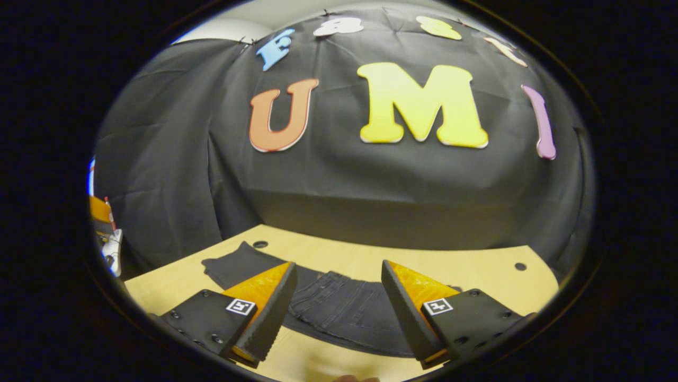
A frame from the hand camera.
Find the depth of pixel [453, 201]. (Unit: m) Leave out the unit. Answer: 0.387
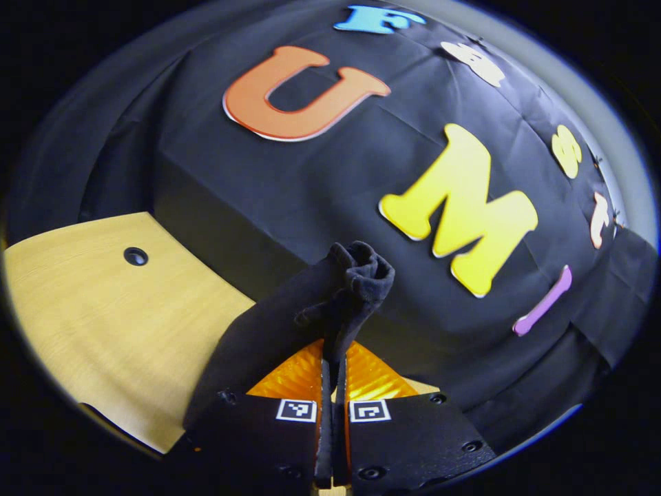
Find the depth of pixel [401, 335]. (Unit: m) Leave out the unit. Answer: 0.449
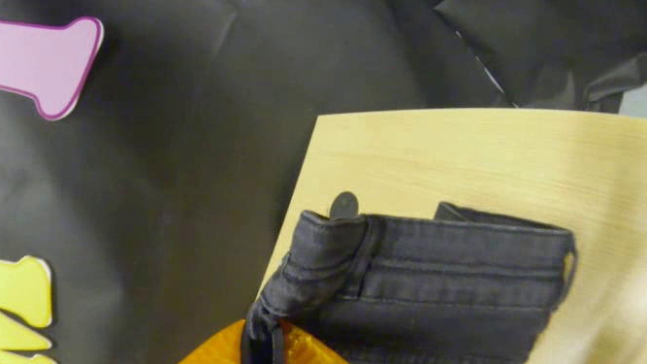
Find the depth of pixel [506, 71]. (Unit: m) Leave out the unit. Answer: 0.657
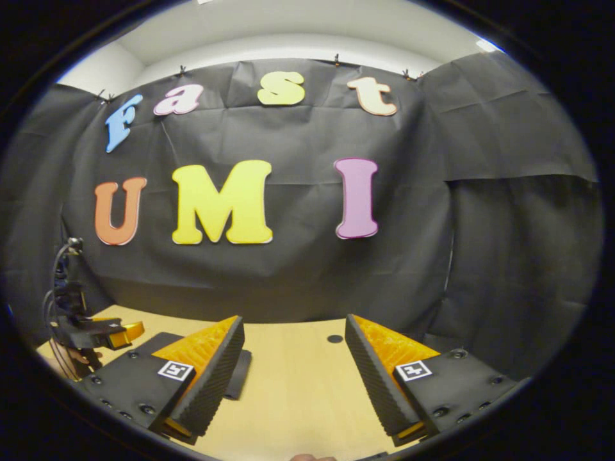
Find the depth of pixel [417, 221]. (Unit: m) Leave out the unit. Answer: 0.753
